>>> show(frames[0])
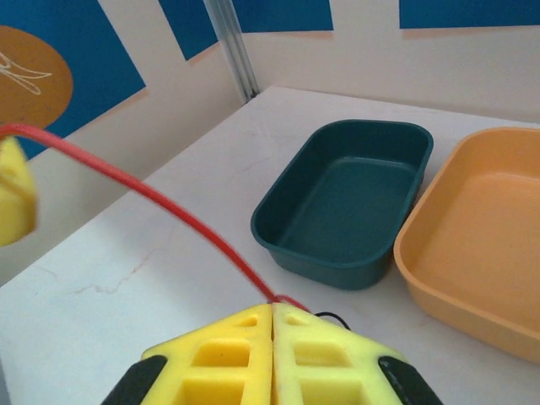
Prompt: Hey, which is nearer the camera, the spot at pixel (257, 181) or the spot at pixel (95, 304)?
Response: The spot at pixel (95, 304)

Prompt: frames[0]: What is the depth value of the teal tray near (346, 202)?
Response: Around 45.3 cm

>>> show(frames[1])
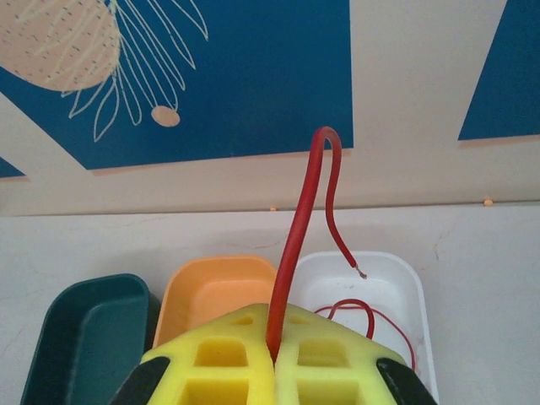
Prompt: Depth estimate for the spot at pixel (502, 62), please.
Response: Around 30.8 cm

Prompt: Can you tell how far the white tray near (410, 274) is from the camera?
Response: Around 39.4 cm

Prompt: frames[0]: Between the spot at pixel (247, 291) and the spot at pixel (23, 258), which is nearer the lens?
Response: The spot at pixel (247, 291)

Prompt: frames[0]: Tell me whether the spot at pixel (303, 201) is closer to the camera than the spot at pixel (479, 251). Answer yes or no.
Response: No

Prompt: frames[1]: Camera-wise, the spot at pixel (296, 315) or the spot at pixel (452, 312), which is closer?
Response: The spot at pixel (296, 315)

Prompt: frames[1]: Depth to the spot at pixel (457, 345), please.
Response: Around 39.7 cm

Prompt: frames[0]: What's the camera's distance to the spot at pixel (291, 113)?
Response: Around 67.8 cm

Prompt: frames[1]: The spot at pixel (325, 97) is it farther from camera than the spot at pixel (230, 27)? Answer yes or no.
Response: Yes

